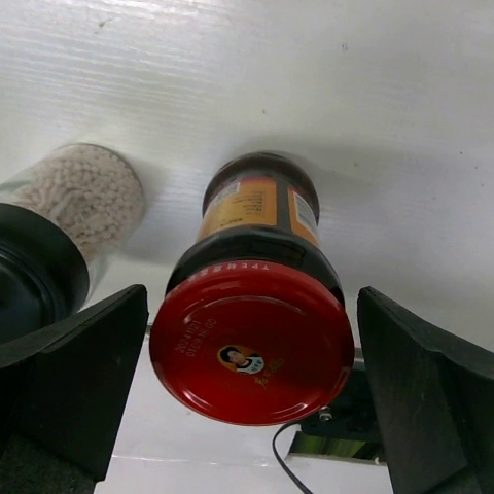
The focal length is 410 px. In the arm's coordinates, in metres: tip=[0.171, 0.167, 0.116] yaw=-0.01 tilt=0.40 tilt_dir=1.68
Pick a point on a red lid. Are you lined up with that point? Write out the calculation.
Red lid: at (253, 345)
Going straight down, the gripper lands at: (250, 295)
Offset right in the picture ≈ 0.003 m
Offset up in the picture ≈ 0.002 m
Picture right, in the arm's axes = (cos(yaw), sin(yaw)) = (cos(-0.01), sin(-0.01)) = (1.000, -0.010)
Picture up, in the arm's axes = (-sin(yaw), cos(yaw)) = (0.010, 1.000)
Move = offset right * picture right + offset up * picture up = 0.003 * (1.000, -0.010) + 0.002 * (0.010, 1.000) = (0.003, 0.002) m
Target = tip + move = (0.171, 0.167) + (0.003, 0.002) = (0.174, 0.169) m
Length of the move = sqrt(0.003^2 + 0.002^2) = 0.004 m
Lined up (within 0.02 m)? 0.004 < 0.02, so yes
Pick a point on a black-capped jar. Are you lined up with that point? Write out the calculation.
Black-capped jar: at (5, 270)
Going straight down, the gripper lands at: (250, 295)
Offset right in the picture ≈ -0.086 m
Offset up in the picture ≈ 0.012 m
Picture right, in the arm's axes = (cos(yaw), sin(yaw)) = (cos(-0.01), sin(-0.01)) = (1.000, -0.010)
Picture up, in the arm's axes = (-sin(yaw), cos(yaw)) = (0.010, 1.000)
Move = offset right * picture right + offset up * picture up = -0.086 * (1.000, -0.010) + 0.012 * (0.010, 1.000) = (-0.086, 0.013) m
Target = tip + move = (0.171, 0.167) + (-0.086, 0.013) = (0.085, 0.180) m
Length of the move = sqrt((-0.086)^2 + 0.013^2) = 0.087 m
Lined up (within 0.02 m)? 0.087 >= 0.02, so no
